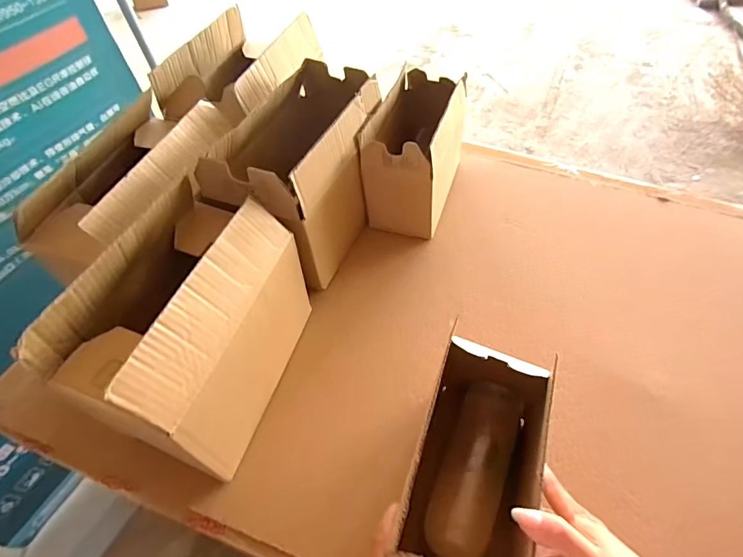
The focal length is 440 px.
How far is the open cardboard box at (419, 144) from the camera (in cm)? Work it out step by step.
Edge pixels: (418, 68), (395, 234)
True size ≈ 25.8 cm
Size in the image = √((418 - 395)² + (234 - 68)²) = 168 px
Distance = focal length · true size / size in the image = 440 · 25.8 / 168 = 67.6 cm
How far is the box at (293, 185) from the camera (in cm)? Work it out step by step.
Edge pixels: (352, 68), (235, 207)
True size ≈ 25.4 cm
Size in the image = √((352 - 235)² + (207 - 68)²) = 182 px
Distance = focal length · true size / size in the image = 440 · 25.4 / 182 = 61.4 cm
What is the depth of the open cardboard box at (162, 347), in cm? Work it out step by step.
Edge pixels: (248, 198), (133, 437)
True size ≈ 28.5 cm
Size in the image = √((248 - 133)² + (437 - 198)²) = 265 px
Distance = focal length · true size / size in the image = 440 · 28.5 / 265 = 47.3 cm
